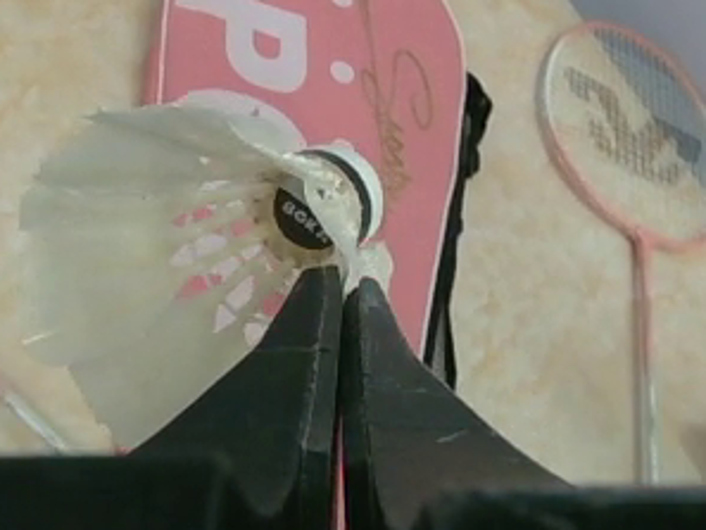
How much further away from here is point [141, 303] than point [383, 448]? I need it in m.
roughly 0.109 metres
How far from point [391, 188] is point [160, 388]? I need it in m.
roughly 0.459 metres
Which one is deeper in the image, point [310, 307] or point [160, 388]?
point [160, 388]
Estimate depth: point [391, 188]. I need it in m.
roughly 0.639 metres
